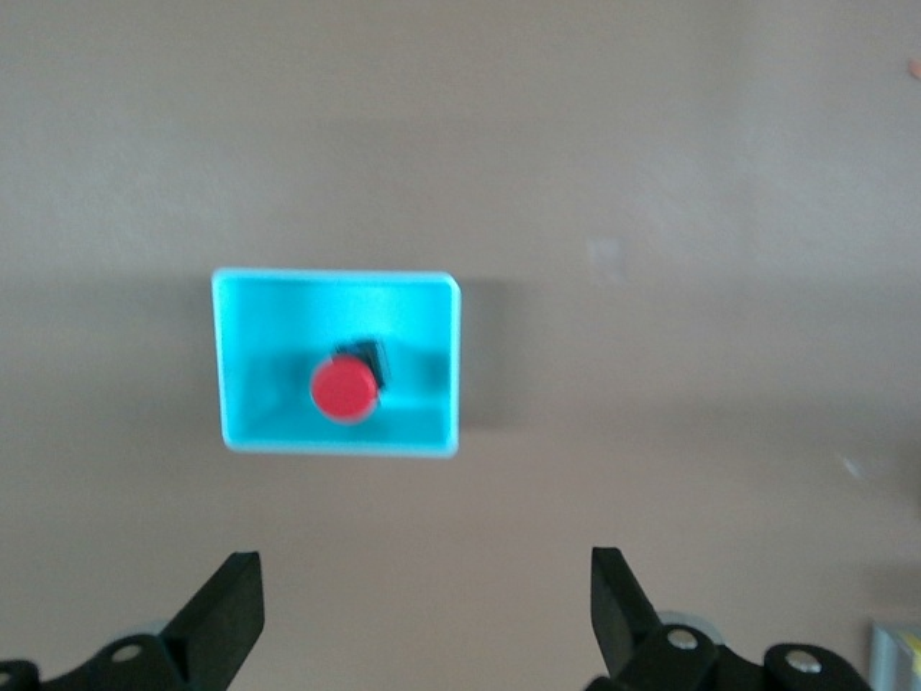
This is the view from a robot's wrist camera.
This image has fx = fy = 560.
[request] In this picture, how far from the camera is the red button at (346,390)? Use meters.
[reply] 0.331 meters
[request] Sideways distance, fingertips to the red button at (346,390)? Use meters.
[reply] 0.060 meters to the left
